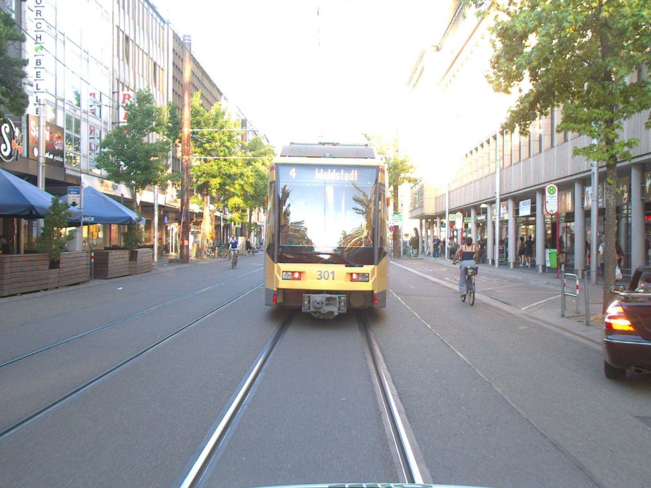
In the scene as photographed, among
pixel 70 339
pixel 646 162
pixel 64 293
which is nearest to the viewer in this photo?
pixel 70 339

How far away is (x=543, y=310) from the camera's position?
1557 centimetres

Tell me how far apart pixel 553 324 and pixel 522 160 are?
2124 centimetres

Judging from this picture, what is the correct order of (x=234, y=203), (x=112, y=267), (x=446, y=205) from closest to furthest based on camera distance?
1. (x=112, y=267)
2. (x=446, y=205)
3. (x=234, y=203)

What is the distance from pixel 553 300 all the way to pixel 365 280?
7.87m

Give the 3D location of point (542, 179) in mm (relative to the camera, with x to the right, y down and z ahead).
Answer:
(9944, -2789, 29747)

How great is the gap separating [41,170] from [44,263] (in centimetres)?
561

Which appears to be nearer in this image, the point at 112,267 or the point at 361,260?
the point at 361,260

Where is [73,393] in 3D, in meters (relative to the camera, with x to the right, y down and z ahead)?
(-2.52, 1.42, 6.66)

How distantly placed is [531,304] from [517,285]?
21.9 ft

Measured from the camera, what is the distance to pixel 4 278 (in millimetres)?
16493

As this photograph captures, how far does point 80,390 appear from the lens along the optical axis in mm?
6854

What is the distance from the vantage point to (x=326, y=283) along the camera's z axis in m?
11.2

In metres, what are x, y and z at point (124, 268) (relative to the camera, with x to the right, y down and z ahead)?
(-7.83, 0.89, 25.89)

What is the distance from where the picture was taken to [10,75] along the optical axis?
15686mm

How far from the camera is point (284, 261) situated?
11.6 m

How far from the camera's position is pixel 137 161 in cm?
3037

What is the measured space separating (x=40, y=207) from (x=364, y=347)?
12.7m

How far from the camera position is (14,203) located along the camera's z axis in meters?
18.2

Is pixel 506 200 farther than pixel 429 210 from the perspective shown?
No

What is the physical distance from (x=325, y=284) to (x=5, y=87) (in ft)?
36.5

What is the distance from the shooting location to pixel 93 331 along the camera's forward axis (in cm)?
1117

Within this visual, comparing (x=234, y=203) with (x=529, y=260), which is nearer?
(x=529, y=260)
